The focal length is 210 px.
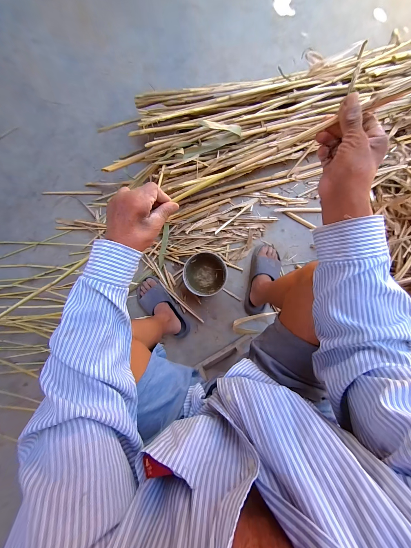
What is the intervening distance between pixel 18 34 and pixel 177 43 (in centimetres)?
63.0

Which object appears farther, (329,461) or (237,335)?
(237,335)

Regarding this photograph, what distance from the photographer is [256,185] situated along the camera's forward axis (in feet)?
2.708

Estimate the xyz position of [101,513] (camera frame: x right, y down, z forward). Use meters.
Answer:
(-0.113, 0.258, 0.223)

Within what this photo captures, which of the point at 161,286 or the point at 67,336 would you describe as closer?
the point at 67,336

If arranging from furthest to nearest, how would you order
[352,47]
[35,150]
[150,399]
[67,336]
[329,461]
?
[35,150]
[352,47]
[150,399]
[67,336]
[329,461]

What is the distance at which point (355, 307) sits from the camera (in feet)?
0.956

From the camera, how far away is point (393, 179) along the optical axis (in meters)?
0.825

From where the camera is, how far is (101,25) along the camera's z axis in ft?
2.857

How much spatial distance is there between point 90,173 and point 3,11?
0.695 metres

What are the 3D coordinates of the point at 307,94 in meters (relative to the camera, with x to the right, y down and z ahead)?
(0.365, -0.643, 0.744)

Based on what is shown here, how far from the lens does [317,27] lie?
880 millimetres

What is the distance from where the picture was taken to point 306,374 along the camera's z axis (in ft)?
1.241

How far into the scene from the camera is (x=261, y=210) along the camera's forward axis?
0.835 metres

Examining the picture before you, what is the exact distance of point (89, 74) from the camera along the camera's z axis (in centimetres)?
88.1

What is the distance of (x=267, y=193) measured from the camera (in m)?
0.828

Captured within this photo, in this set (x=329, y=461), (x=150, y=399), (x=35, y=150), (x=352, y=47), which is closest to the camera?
(x=329, y=461)

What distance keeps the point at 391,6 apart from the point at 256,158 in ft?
3.717

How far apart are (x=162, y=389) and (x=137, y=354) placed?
85 millimetres

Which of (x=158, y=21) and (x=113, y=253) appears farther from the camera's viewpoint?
(x=158, y=21)

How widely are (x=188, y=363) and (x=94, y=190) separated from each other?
805 millimetres

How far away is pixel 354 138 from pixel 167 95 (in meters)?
0.729

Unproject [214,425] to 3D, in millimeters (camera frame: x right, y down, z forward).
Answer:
(14, 232, 316)
